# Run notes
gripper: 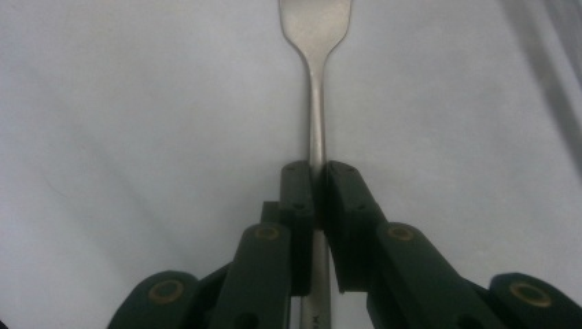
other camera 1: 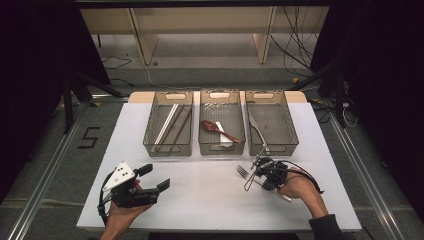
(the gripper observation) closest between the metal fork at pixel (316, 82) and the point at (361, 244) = the point at (361, 244)
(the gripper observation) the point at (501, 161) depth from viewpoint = 0.111 meters
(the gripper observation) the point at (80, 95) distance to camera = 0.100 meters
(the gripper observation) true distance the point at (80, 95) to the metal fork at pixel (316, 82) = 0.080 meters
